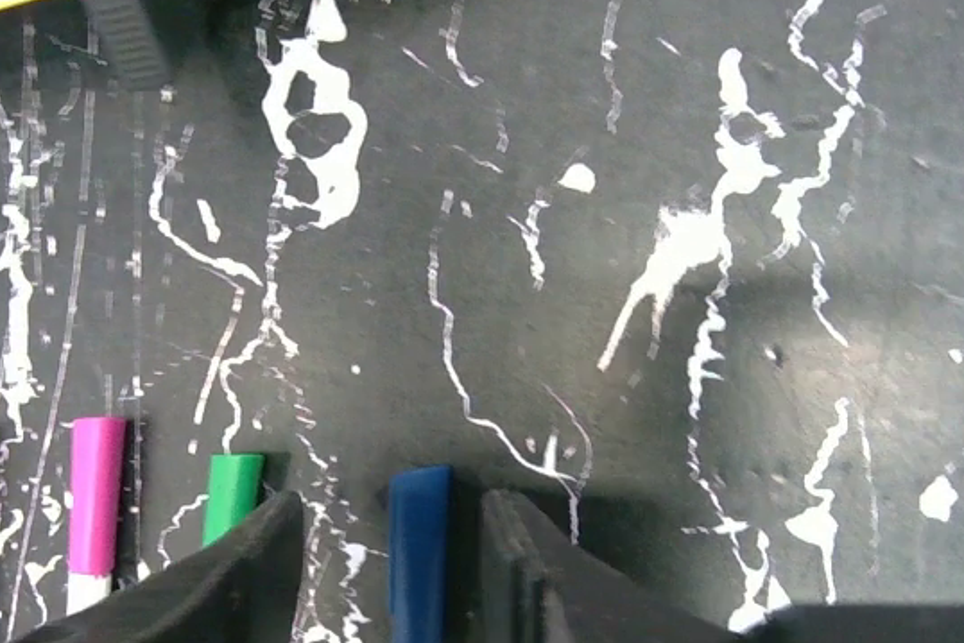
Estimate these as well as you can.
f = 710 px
Q1. Side of the pink marker at (99, 436) with respect to the end effector: left or right?
A1. With respect to the fingers, the pink marker at (99, 436) is located on the left.

Q2. Depth estimate for the small blue cap at (418, 493), please.
A2. The camera depth at the small blue cap at (418, 493) is 14.8 centimeters.

Q3. Along the gripper's forward direction, how far do the fingertips have left to the pink marker at (99, 436)?
A3. The forward offset of the pink marker at (99, 436) from the gripper's fingertips along the gripper's pointing direction is 3.0 centimeters.

Q4. What's the left-right separation from the fingertips to the small blue cap at (418, 493)?
A4. The left/right displacement of the small blue cap at (418, 493) relative to the tool tip is 0.5 centimeters to the right.

